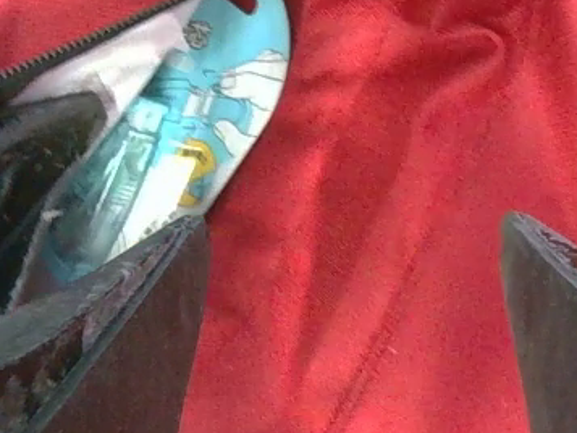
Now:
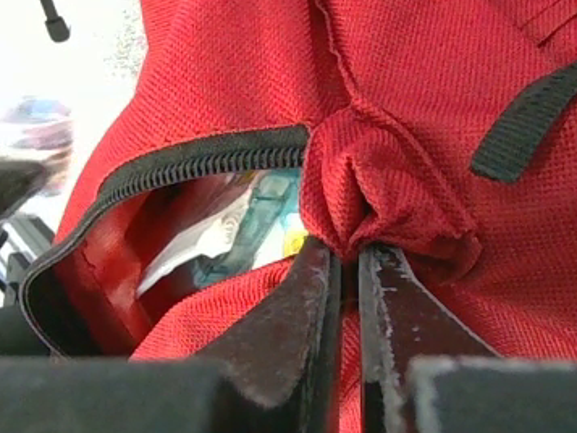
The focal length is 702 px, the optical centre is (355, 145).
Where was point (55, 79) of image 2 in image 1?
out of view
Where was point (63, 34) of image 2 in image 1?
out of view
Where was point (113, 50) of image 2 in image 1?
out of view
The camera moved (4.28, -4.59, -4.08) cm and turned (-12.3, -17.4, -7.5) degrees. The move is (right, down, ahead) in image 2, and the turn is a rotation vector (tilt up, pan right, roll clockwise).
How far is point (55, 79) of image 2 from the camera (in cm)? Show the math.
In image 1: out of view, so can't triangulate
Depth ≈ 59.9 cm
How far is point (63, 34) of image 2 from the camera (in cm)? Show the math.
In image 1: out of view, so can't triangulate
Depth ≈ 57.3 cm
